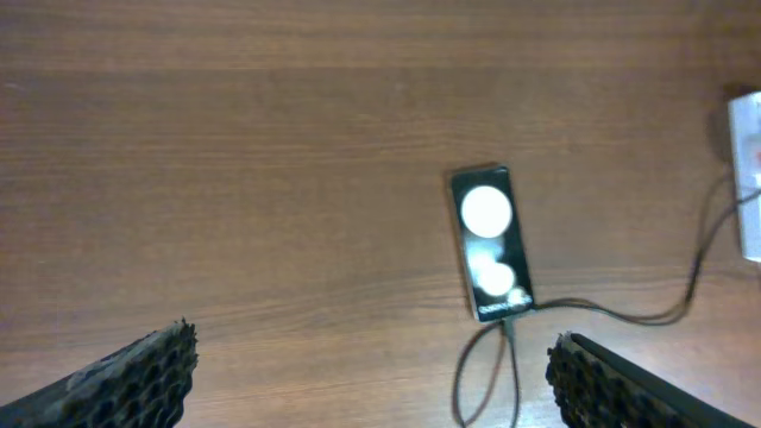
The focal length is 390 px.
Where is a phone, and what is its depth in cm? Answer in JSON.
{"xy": [488, 227], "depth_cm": 42.3}
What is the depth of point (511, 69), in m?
0.449
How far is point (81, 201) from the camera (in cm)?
37.3
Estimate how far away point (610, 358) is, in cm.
7.9
